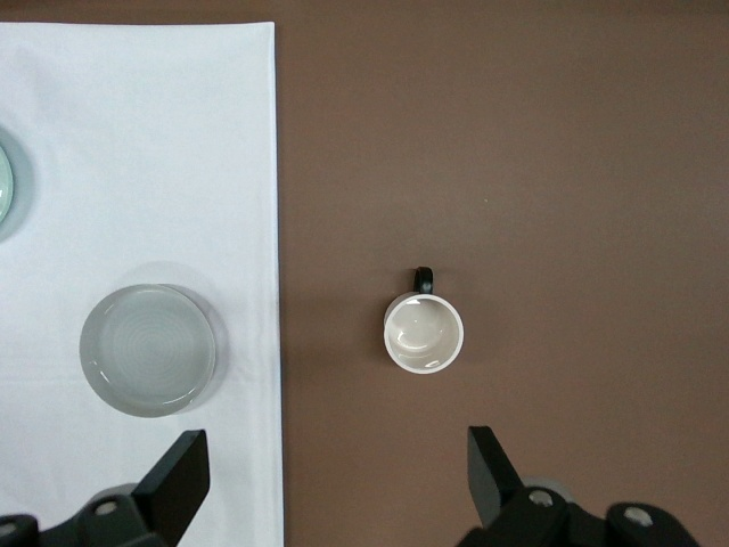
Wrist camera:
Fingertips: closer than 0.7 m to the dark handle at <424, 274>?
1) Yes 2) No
1

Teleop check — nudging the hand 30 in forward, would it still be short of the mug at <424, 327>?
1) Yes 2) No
2

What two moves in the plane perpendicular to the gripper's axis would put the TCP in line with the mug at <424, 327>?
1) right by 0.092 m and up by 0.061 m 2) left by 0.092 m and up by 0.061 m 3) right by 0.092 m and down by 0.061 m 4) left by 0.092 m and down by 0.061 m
3

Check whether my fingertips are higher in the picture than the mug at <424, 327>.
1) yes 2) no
2

